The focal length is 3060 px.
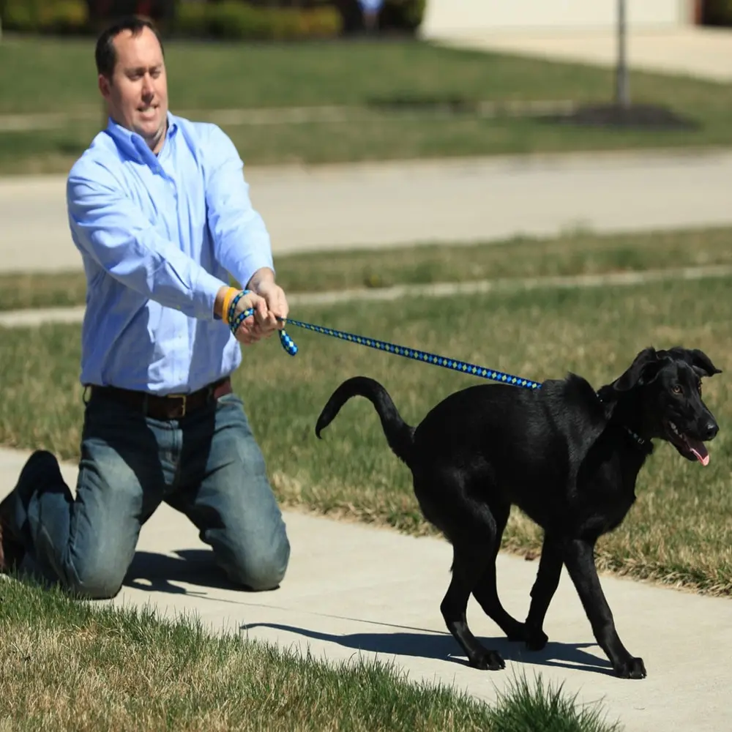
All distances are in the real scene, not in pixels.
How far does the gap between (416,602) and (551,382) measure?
1482mm

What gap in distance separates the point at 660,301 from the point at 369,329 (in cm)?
266

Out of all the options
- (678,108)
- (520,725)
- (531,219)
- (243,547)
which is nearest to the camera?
(520,725)

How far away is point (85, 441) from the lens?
36.2ft

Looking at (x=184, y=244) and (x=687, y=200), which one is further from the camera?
(x=687, y=200)

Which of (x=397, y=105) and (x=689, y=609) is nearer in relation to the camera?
(x=689, y=609)

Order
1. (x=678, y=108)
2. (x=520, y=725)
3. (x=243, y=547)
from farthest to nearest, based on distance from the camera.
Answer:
(x=678, y=108) > (x=243, y=547) > (x=520, y=725)

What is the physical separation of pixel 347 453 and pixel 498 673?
492cm

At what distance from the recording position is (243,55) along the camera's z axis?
233 ft

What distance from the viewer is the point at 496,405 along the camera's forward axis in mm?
9008

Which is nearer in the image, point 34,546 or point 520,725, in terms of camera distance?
point 520,725

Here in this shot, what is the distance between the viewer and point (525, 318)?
1970 centimetres

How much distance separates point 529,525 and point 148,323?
1.92 m

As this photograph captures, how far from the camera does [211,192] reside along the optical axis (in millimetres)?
11070

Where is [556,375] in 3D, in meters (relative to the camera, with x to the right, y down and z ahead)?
(1.02, 0.05, 16.34)

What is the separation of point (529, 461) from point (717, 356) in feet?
28.2

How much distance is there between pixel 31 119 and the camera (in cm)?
5322

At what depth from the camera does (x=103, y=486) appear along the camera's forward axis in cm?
1073

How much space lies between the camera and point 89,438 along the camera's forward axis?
11.0 meters

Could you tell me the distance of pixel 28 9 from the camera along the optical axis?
7950cm

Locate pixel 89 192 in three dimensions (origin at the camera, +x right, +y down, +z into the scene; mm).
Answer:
(-947, -596, 10477)

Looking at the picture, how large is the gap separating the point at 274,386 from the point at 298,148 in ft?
96.8

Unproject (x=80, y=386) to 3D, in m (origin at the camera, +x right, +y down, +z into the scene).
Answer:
(-1.55, 0.11, 16.61)
